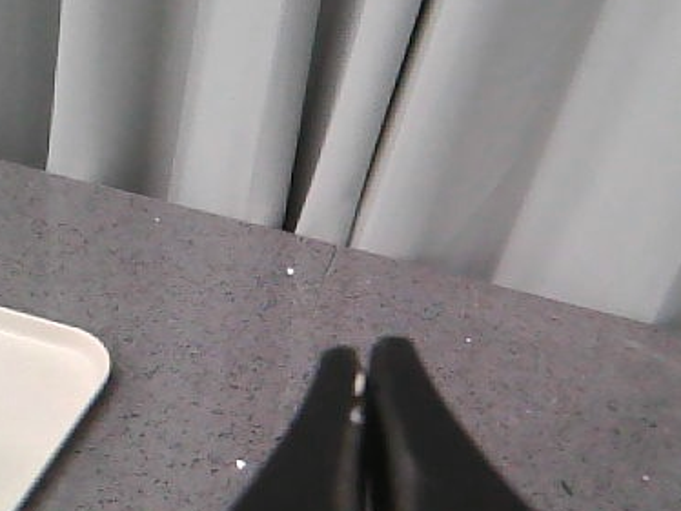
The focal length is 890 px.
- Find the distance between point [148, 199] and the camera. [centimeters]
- 68.4 cm
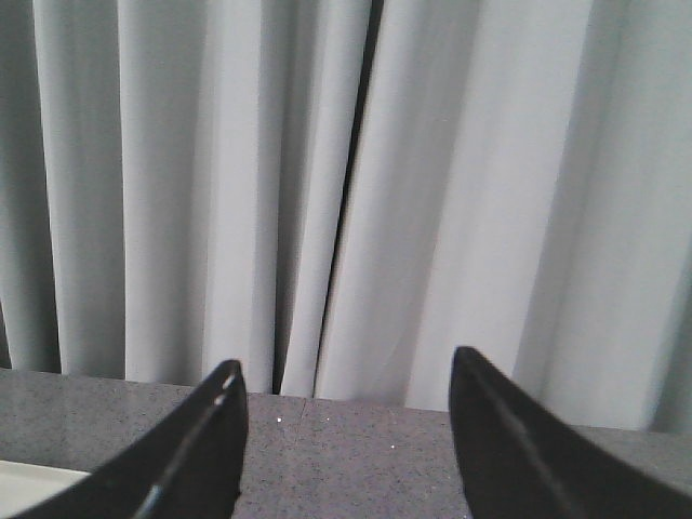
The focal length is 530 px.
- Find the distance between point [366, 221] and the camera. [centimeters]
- 59.4 cm
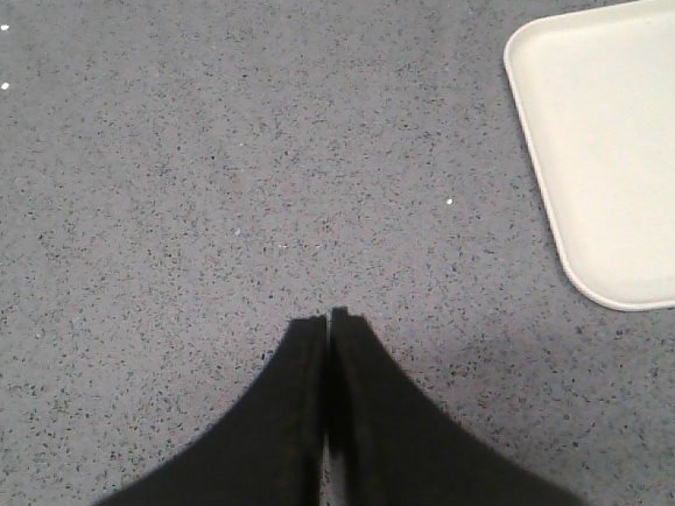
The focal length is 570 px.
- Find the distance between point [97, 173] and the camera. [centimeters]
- 43.3 cm
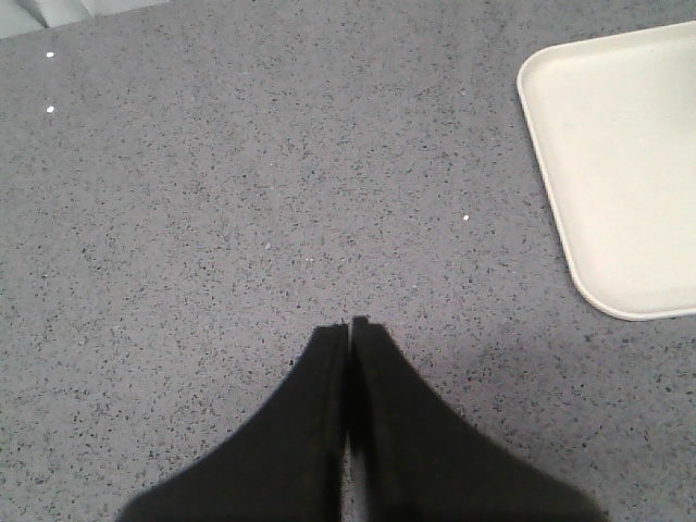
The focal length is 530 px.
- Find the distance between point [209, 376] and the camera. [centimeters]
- 35.2 cm
